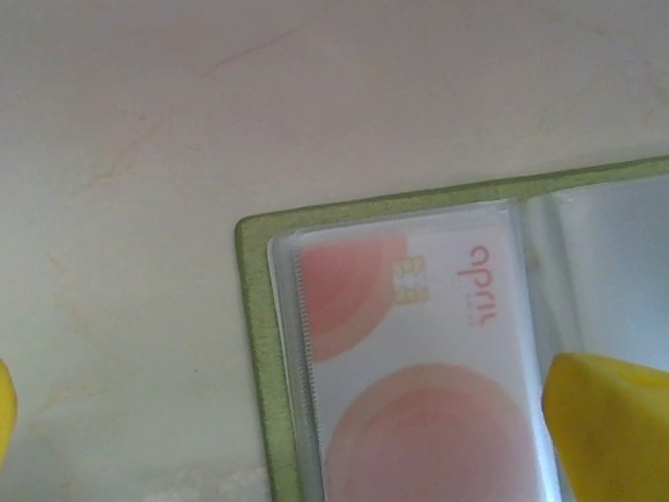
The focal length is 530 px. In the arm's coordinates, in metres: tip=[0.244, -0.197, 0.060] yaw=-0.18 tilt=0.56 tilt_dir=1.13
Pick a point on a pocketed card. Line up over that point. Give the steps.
Pocketed card: at (416, 361)
Where the gripper would land: (249, 337)
Offset right in the image: about 0.041 m
Offset up in the image: about -0.006 m
Image right, in the arm's axes = (cos(yaw), sin(yaw)) = (cos(-0.18), sin(-0.18)) = (0.984, -0.179)
Image up, in the arm's axes = (-sin(yaw), cos(yaw)) = (0.179, 0.984)
Move = offset right * image right + offset up * image up = 0.041 * (0.984, -0.179) + (-0.006) * (0.179, 0.984) = (0.039, -0.013) m
New position = tip + move = (0.244, -0.197) + (0.039, -0.013) = (0.283, -0.210) m
Distance to move = sqrt(0.039^2 + (-0.013)^2) = 0.041 m
Lined up before moving (within 0.02 m)? 0.041 >= 0.02, so no
